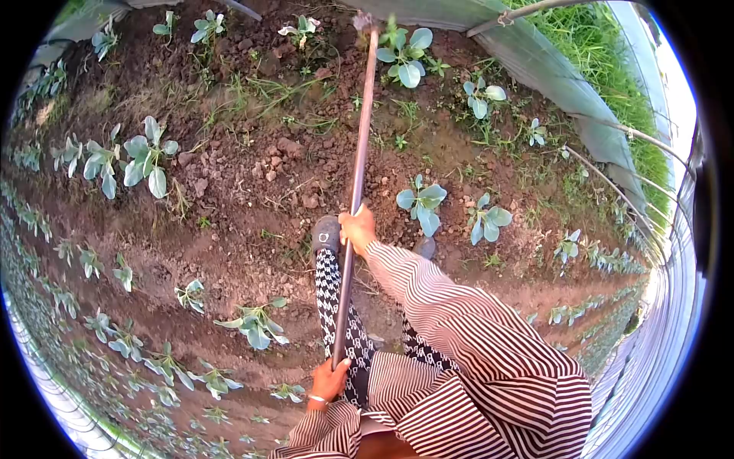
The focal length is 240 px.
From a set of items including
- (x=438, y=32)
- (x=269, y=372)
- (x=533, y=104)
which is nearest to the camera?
(x=438, y=32)

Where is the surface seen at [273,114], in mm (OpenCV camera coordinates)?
(-330, -424, 854)

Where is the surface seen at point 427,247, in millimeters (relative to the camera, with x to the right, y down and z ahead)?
(353, 139, 1079)

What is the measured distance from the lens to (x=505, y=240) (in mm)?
1093

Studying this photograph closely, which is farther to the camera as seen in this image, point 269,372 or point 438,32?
point 269,372

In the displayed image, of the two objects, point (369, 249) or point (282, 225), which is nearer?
point (369, 249)

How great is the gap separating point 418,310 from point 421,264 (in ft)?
0.274

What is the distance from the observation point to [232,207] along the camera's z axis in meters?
0.896

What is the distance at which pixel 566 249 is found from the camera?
104.2 cm

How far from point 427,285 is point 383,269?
98mm

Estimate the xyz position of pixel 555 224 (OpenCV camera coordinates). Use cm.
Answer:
(134.2, 4.0, 112.9)

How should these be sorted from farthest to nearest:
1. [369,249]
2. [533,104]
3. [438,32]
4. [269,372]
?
[269,372] > [533,104] > [438,32] > [369,249]

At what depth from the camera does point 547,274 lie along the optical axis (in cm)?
130.1

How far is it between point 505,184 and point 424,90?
656 millimetres

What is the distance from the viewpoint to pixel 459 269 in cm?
118.6

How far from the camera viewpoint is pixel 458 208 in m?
1.043

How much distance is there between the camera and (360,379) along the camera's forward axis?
0.467 m

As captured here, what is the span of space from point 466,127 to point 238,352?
172.2 centimetres

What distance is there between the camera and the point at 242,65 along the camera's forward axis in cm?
72.5

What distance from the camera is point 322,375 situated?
16.36 inches

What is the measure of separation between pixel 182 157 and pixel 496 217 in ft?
4.521

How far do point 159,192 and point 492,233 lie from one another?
57.63 inches
